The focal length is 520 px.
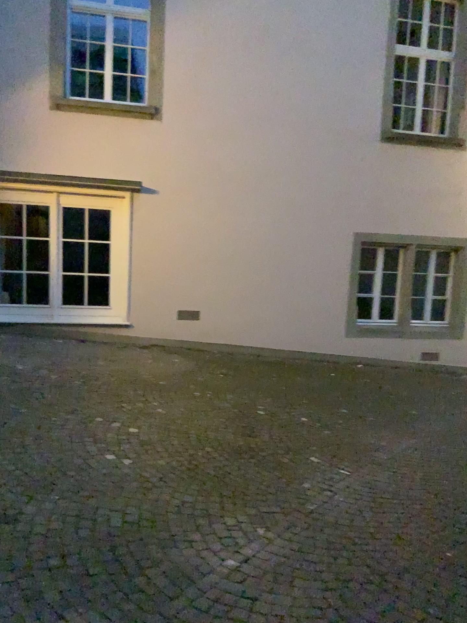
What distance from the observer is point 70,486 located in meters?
3.07

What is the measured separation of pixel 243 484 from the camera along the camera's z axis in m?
3.45

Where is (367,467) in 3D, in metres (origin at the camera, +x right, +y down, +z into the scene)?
(1.03, 1.25, 3.97)

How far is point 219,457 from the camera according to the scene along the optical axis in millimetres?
3824

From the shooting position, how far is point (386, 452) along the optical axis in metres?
4.32

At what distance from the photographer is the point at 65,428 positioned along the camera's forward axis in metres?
3.90

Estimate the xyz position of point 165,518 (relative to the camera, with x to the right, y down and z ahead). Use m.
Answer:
(-0.37, 1.19, 2.88)

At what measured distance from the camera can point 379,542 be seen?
2.82m

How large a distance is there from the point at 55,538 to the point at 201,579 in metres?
0.76

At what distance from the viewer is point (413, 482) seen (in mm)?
3721

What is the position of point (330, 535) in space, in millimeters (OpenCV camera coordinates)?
(549, 1289, 2889)

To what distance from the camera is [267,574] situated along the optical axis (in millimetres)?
2488

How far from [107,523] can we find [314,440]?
219cm

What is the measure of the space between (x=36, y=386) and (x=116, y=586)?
2.75 m

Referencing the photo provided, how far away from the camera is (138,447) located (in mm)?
3754
